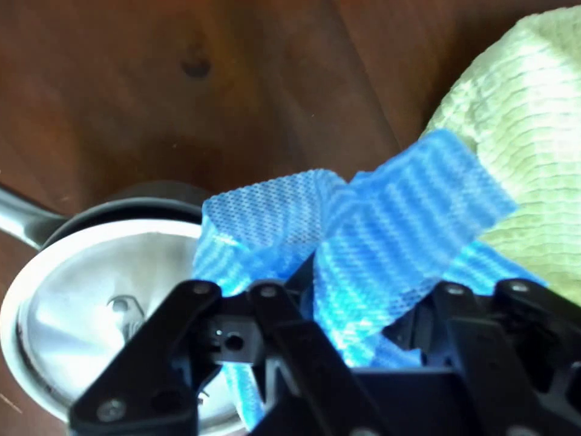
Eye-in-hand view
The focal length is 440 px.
> How far back from the lens is point (196, 147)?
around 32 centimeters
> How far does point (492, 384) lie from the point of view of this shot?
around 8 centimeters
> How far is point (382, 372) from where the picture was taken?
around 10 centimeters
> Which one is closer up, point (435, 410) or point (552, 394)?
point (435, 410)
> i need the depth for point (436, 375)
around 10 centimeters
> Depth of point (41, 276) from the viewer?
around 24 centimeters
> Distance, point (196, 147) to point (382, 372)?
around 25 centimeters
